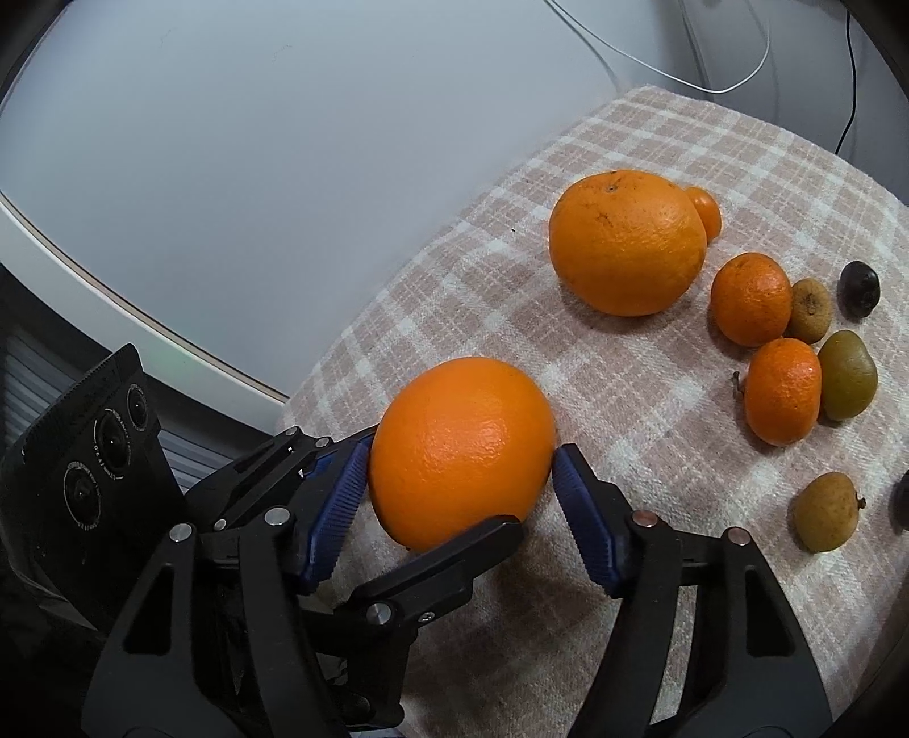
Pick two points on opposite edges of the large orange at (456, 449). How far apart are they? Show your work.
Actual span ~ 6.6 cm
Endpoints: (368, 477), (554, 419)
Span in pixels = sqrt((554 - 368)**2 + (477 - 419)**2) = 195 px
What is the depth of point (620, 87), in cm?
24.3
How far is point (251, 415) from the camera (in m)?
0.278
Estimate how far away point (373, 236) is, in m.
0.244
